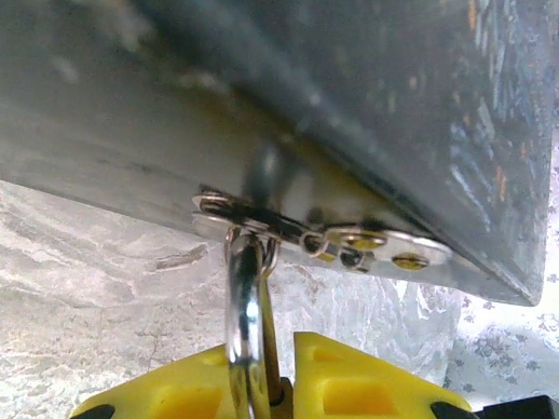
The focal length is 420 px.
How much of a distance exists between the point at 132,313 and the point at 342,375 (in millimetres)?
99

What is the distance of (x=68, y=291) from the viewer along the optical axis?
128 millimetres

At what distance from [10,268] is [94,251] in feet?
0.081

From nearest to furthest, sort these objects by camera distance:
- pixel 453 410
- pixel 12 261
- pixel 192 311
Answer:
1. pixel 453 410
2. pixel 12 261
3. pixel 192 311

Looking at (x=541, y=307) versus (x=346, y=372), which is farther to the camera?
(x=541, y=307)

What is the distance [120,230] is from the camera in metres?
0.138

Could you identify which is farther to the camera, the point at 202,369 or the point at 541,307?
the point at 541,307

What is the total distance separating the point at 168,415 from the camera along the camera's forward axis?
0.065 meters

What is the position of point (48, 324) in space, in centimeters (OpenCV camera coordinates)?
(-7.0, 3.5, 12.5)

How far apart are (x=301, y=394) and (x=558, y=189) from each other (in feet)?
2.099

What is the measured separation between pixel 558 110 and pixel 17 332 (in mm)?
692

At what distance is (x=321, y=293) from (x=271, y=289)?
5.0 centimetres

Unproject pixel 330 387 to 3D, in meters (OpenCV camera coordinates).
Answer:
(0.008, 0.029, 0.071)

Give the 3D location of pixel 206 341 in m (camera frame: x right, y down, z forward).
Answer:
(-0.031, 0.056, 0.181)

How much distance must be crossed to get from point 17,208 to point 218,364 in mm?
75

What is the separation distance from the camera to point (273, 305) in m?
0.215

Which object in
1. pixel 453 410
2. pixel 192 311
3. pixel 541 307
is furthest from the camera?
pixel 541 307

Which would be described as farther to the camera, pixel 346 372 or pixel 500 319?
pixel 500 319

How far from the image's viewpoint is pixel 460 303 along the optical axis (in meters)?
0.522

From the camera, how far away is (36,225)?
0.116 m

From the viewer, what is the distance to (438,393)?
0.217 feet

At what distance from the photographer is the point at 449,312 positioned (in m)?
0.492

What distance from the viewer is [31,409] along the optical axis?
12.6 centimetres
